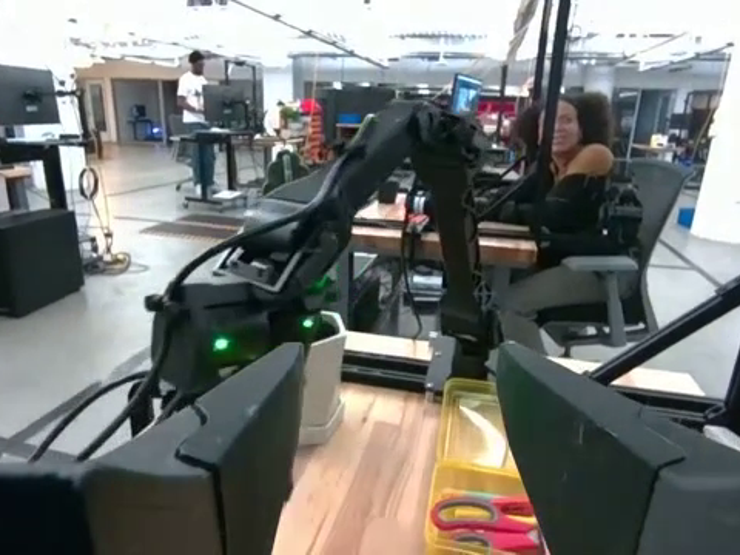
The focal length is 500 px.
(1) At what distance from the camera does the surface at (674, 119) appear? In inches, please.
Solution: Looks like 197.3 in.
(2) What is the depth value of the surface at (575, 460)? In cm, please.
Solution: Approximately 7.6 cm.
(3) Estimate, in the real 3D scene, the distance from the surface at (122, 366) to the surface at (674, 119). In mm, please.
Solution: The distance is about 5389 mm.
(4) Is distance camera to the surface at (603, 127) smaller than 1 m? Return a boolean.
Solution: false
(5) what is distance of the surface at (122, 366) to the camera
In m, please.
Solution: Roughly 2.609 m.
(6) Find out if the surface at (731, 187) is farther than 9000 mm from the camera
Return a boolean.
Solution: false
